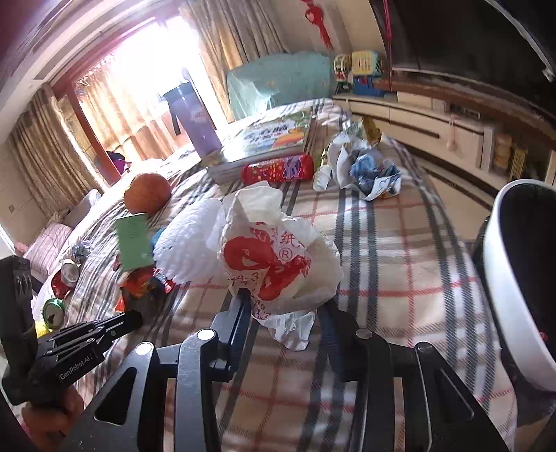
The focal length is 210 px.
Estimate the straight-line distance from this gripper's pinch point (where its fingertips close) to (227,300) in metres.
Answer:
0.05

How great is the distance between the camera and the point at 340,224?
0.17 meters

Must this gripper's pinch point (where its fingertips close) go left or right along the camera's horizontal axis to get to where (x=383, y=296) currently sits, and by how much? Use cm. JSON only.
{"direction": "right", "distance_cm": 6.4}

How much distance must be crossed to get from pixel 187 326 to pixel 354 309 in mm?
127

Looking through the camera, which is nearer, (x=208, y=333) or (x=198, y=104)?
(x=208, y=333)

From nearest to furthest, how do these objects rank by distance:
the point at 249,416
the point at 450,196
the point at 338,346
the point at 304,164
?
the point at 338,346
the point at 249,416
the point at 304,164
the point at 450,196

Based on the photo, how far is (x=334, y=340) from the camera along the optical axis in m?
0.08

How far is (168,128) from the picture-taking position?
9.442 ft

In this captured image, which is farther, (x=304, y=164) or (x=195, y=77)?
(x=195, y=77)

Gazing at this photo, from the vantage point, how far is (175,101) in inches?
13.83

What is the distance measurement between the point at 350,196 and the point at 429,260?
0.10m

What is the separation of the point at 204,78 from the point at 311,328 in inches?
99.93

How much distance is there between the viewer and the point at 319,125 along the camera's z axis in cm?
35.8

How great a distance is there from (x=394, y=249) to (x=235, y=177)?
0.25 meters

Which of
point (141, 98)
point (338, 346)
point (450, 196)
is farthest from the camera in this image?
point (141, 98)

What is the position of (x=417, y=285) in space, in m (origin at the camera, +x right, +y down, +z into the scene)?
(0.088, 0.031, 0.118)

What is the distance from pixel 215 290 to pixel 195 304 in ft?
0.07

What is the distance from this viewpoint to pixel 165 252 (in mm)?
145

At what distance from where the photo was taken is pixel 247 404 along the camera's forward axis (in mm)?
101

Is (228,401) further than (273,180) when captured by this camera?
No

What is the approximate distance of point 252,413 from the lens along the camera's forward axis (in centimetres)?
9.7

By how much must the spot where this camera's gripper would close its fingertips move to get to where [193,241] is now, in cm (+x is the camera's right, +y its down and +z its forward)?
(-6.4, -3.5, 1.3)

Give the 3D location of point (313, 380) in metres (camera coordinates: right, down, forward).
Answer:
(0.018, 0.080, 0.102)

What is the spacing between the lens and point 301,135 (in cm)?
28.7

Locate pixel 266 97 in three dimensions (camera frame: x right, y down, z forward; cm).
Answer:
(-12.1, -105.1, 134.2)

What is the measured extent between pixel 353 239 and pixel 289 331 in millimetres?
85

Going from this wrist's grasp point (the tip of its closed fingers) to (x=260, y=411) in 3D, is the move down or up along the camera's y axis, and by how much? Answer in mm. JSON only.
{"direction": "down", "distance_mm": 66}
